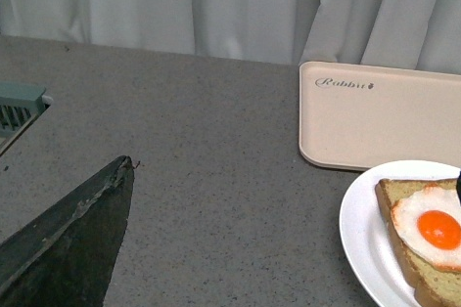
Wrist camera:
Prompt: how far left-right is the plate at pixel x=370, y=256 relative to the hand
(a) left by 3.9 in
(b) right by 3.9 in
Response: b

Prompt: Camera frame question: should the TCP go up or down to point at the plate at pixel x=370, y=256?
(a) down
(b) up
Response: a

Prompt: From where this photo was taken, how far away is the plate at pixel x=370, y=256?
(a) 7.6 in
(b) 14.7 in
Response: b

